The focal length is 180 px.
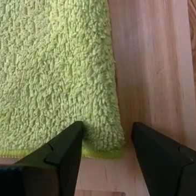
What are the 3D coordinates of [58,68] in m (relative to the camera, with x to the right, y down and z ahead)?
(-0.026, -0.019, 0.115)

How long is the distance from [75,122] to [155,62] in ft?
0.192

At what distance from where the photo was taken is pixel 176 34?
0.336 feet

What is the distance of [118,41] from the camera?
10.9 centimetres

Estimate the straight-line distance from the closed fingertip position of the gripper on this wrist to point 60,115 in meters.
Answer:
0.034

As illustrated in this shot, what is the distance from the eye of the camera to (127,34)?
10.8 centimetres

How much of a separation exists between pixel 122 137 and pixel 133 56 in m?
0.049

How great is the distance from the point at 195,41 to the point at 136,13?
0.124ft

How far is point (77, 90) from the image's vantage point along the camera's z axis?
0.358 feet

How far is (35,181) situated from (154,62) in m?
0.091

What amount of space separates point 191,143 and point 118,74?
0.192 feet

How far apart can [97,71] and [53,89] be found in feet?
0.108

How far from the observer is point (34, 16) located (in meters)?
0.120

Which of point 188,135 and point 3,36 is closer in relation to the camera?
point 188,135

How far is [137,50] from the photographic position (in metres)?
0.107

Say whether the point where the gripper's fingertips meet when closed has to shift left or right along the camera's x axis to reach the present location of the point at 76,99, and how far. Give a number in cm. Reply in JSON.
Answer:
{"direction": "left", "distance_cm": 2.2}

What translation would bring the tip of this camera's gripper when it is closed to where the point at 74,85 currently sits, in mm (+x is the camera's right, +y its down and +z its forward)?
(-23, -28, 1)

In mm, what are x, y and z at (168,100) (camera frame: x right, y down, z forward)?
(41, 2, 104)

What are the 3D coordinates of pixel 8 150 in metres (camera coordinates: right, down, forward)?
(-0.063, 0.037, 0.121)

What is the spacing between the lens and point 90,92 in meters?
0.105

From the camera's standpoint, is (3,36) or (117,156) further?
(3,36)

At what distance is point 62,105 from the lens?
113 millimetres

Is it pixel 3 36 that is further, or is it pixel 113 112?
pixel 3 36

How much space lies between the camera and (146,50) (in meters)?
0.106

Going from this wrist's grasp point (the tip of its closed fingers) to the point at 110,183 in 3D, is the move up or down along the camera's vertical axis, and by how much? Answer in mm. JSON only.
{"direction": "down", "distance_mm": 34}
